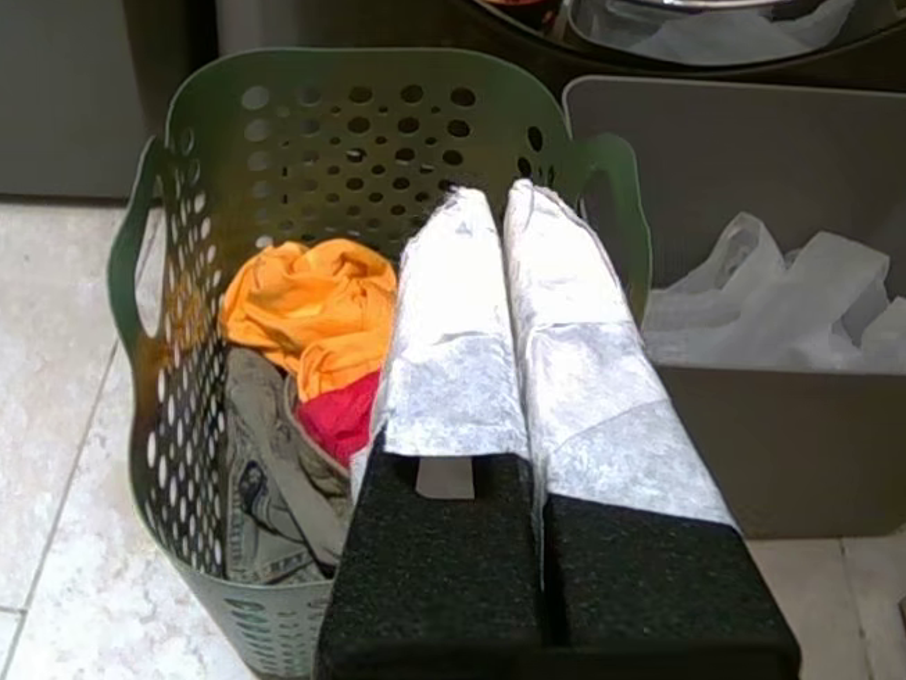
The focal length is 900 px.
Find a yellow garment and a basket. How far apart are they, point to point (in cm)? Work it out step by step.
Yellow garment: pixel (307, 307), depth ≈ 70.9 cm
Basket: pixel (319, 140), depth ≈ 69.3 cm
Gap in the image plane ≈ 13.0 cm
Depth gap = 70.9 − 69.3 = 1.6 cm
Straight-line distance = √(gap in the image plane² + depth gap²) = √(13.0² + 1.6²) = 13.1 cm
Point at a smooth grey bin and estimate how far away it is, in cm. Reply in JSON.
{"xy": [838, 448], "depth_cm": 61.0}
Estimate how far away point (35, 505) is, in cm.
71.2
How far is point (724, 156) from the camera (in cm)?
72.8
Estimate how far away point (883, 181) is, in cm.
75.5
